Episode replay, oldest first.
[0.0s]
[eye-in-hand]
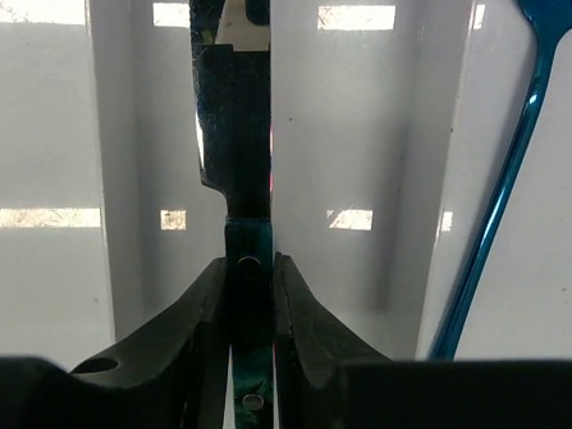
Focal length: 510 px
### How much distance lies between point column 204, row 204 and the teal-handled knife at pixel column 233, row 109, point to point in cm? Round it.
5 centimetres or so.

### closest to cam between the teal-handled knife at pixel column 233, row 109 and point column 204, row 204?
The teal-handled knife at pixel column 233, row 109 is nearer.

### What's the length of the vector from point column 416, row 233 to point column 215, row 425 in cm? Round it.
Approximately 9 centimetres.

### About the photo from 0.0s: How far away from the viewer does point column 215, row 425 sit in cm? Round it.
The camera is 10 centimetres from point column 215, row 425.

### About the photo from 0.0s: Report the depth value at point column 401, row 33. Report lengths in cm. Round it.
Roughly 14 centimetres from the viewpoint.

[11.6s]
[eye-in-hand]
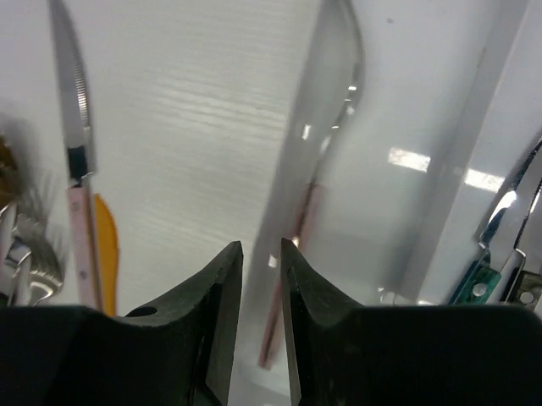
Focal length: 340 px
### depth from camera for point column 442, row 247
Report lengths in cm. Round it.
I'd say 17 centimetres.

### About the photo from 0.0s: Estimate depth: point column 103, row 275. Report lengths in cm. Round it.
Depth: 16 centimetres.

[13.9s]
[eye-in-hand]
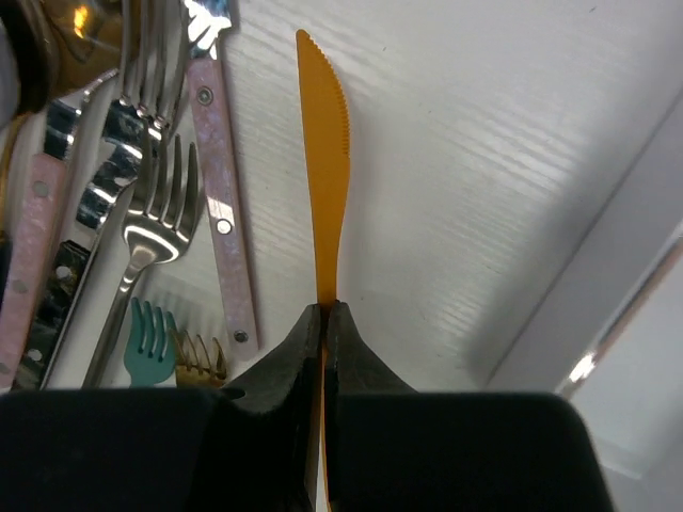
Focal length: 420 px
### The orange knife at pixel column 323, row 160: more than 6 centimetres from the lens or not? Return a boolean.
true

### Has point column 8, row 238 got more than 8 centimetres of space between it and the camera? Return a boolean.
true

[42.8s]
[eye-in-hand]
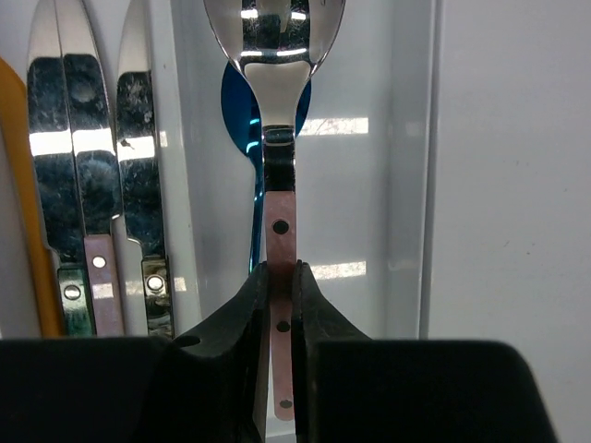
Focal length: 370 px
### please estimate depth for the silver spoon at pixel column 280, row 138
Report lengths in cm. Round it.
12 centimetres.

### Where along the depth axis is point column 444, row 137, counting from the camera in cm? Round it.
Depth: 20 centimetres.

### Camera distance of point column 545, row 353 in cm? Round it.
Maybe 25 centimetres.

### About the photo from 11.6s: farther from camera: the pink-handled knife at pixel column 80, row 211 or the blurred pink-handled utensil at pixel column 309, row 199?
The pink-handled knife is further.

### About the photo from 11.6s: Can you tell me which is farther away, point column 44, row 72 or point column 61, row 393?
Probably point column 44, row 72.

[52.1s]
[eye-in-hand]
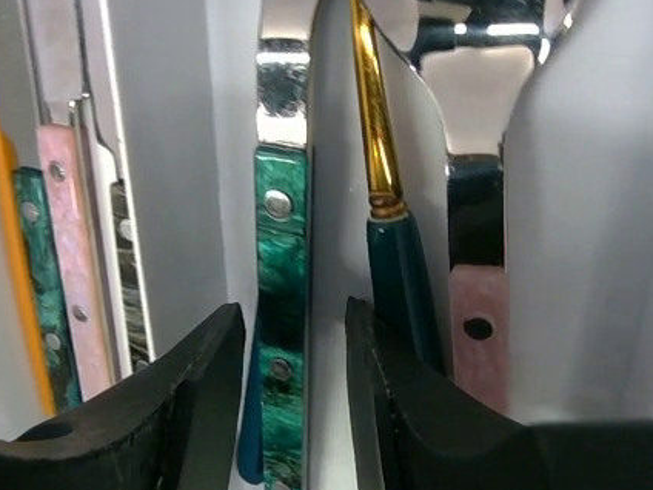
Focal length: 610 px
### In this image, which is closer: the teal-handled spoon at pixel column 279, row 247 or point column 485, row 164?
Looks like point column 485, row 164.

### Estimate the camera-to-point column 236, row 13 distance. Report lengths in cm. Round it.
About 13 centimetres from the camera.

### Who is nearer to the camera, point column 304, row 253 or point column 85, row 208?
Point column 304, row 253 sits closer.

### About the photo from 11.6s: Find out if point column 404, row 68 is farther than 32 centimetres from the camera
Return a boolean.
false

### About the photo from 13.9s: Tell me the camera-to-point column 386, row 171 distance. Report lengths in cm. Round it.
Point column 386, row 171 sits about 15 centimetres away.

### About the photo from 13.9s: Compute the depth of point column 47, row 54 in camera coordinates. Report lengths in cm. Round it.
That's 14 centimetres.

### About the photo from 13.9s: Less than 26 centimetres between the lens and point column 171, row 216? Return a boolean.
true

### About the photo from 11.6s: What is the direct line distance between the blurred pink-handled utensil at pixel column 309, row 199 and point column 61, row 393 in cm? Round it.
That's roughly 16 centimetres.

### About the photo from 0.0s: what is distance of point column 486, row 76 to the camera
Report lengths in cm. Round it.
Point column 486, row 76 sits about 14 centimetres away.

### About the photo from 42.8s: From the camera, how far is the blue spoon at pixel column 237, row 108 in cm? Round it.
About 16 centimetres from the camera.

